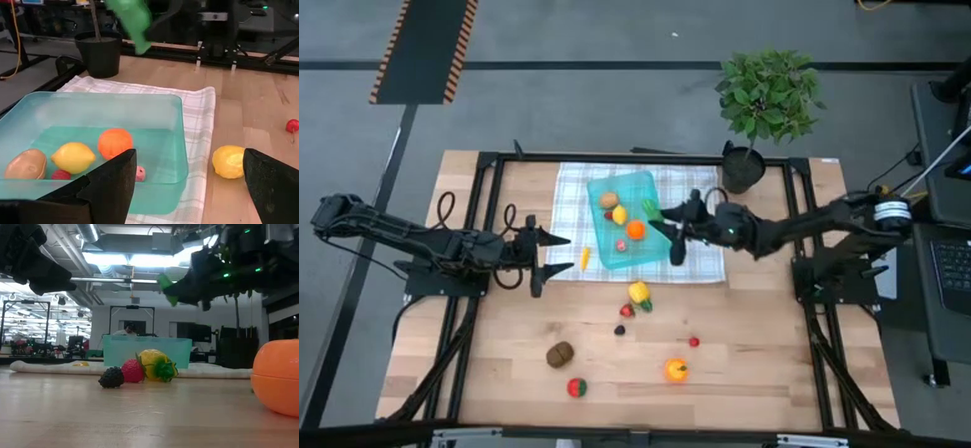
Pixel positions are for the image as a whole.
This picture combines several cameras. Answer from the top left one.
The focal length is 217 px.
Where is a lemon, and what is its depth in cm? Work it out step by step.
Pixel: (74, 157)
Opposite edges: (61, 145), (85, 169)
Size in pixels = sqrt((85 - 61)^2 + (169 - 145)^2) = 34 px
Actual size ≈ 4.5 cm
Depth = focal length * actual size / size in pixels = 217 * 4.5 / 34 = 28.7 cm
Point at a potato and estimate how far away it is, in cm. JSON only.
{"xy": [27, 164], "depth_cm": 26.3}
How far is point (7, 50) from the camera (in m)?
2.963
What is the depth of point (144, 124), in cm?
39.7
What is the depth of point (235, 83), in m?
0.566
